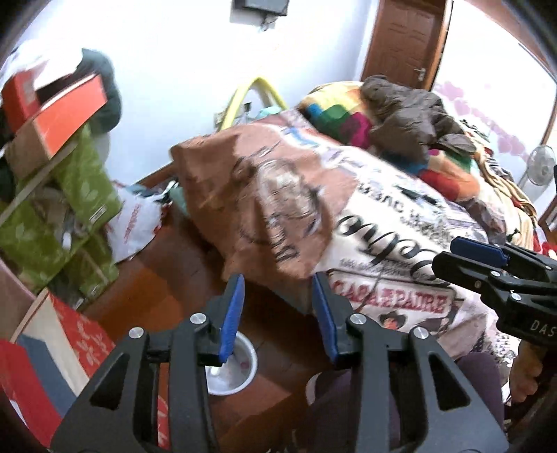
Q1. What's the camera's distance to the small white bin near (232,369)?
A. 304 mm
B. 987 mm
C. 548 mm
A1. C

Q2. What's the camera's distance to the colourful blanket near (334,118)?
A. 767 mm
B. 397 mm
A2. A

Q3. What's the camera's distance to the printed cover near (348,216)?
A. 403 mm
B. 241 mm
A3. A

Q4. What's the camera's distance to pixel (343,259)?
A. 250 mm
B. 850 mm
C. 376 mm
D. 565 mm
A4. C

